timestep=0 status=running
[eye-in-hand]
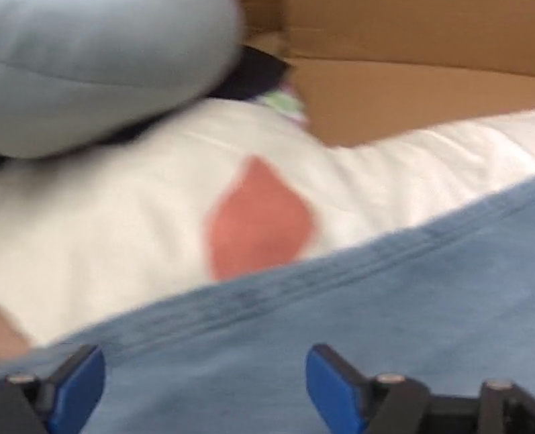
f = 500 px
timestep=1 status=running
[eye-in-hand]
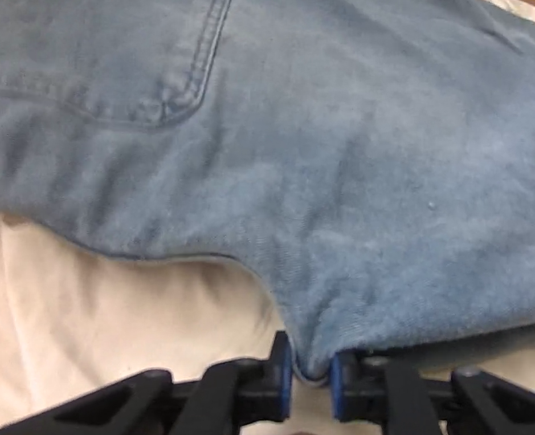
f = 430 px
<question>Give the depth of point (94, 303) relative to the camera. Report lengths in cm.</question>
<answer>The depth is 18.2cm.</answer>
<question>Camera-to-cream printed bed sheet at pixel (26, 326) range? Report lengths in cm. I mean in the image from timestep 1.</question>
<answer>Somewhere near 17.5cm.</answer>
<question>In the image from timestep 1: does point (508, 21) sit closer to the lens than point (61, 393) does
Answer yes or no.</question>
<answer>no</answer>
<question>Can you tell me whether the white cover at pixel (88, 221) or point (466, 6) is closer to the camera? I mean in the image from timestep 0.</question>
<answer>Going with the white cover at pixel (88, 221).</answer>
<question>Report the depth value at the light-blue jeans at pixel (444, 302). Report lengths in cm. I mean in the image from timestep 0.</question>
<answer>23.6cm from the camera.</answer>
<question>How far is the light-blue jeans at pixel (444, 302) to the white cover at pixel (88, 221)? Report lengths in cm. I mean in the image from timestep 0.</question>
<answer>About 18.0cm apart.</answer>
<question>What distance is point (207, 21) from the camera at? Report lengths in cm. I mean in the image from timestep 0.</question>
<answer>It's 28.4cm away.</answer>
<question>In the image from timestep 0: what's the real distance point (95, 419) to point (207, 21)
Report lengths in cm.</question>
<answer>Around 22.9cm.</answer>
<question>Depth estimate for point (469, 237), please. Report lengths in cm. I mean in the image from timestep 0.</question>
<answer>Close to 26.1cm.</answer>
